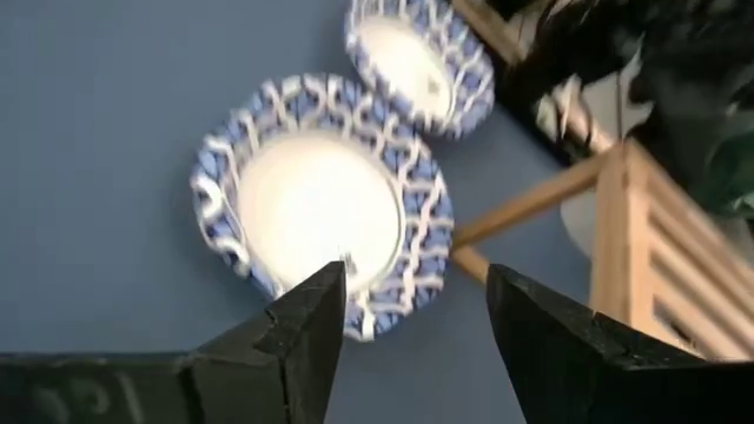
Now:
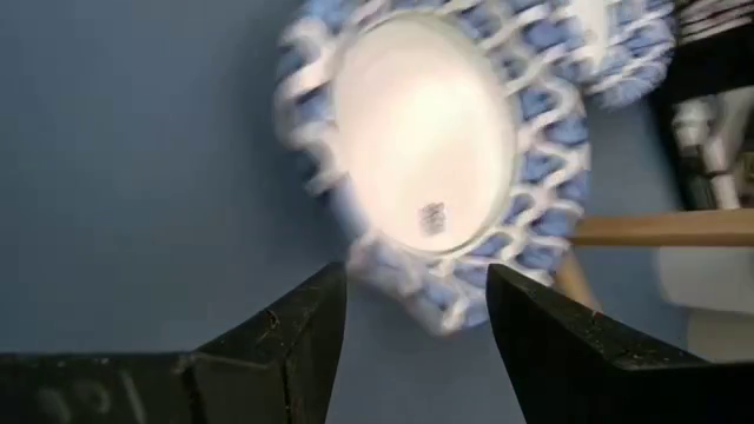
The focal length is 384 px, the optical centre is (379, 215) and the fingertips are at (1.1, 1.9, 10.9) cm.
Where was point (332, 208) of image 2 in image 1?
[253, 285]
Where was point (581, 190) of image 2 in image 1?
[446, 205]
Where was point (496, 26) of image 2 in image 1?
[341, 114]
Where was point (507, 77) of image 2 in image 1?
[370, 147]
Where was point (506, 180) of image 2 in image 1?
[401, 216]
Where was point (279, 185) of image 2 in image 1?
[210, 279]
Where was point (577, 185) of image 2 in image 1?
[442, 203]
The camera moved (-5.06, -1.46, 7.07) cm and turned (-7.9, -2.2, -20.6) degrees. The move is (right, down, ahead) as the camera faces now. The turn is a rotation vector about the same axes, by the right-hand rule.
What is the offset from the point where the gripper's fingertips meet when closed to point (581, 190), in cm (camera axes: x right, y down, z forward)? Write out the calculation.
Same point in image 1: (446, 205)
Lens distortion: small
Without the rotation = (446, 205) rotated by (7.9, 2.2, 20.6) degrees = (470, 180)
Disparity in x = 470 - 581 = -111 px
Pixels from centre = 470 - 379 = 91 px
Depth = (focal length * move right - pixels from centre * move ahead) / disparity = (384 * (-5.06) - 91 * 7.07) / (-111) = (-1943.04 - 643.37) / (-111) = -2586.41 / (-111) = 23.3 cm
Right of the camera = (x - centre x) * depth / focal length = (581 - 379) * 23.3 / 384 = 12.3 cm
Down from the camera = (y - centre y) * depth / focal length = (190 - 215) * 23.3 / 384 = -1.5 cm
From the fingertips = (right, down, depth) - fingertips = (12.3, -1.5, 23.3) - (1.1, 1.9, 10.9) = (11.2, -3.4, 12.4) cm
Is that point where the fingertips would close? no
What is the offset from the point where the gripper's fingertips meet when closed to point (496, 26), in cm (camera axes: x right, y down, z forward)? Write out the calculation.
Same point in image 1: (341, 114)
Lens distortion: small
Without the rotation = (341, 114) rotated by (7.9, 2.2, 20.6) degrees = (404, 51)
Disparity in x = 404 - 496 = -92 px
Pixels from centre = 404 - 379 = 25 px
Depth = (focal length * move right - pixels from centre * move ahead) / disparity = (384 * (-5.06) - 25 * 7.07) / (-92) = (-1943.04 - 176.75) / (-92) = -2119.79 / (-92) = 23.0 cm
Right of the camera = (x - centre x) * depth / focal length = (496 - 379) * 23.0 / 384 = 7.0 cm
Down from the camera = (y - centre y) * depth / focal length = (26 - 215) * 23.0 / 384 = -11.3 cm
From the fingertips = (right, down, depth) - fingertips = (7.0, -11.3, 23.0) - (1.1, 1.9, 10.9) = (5.9, -13.2, 12.1) cm
Is that point where the fingertips would close? no
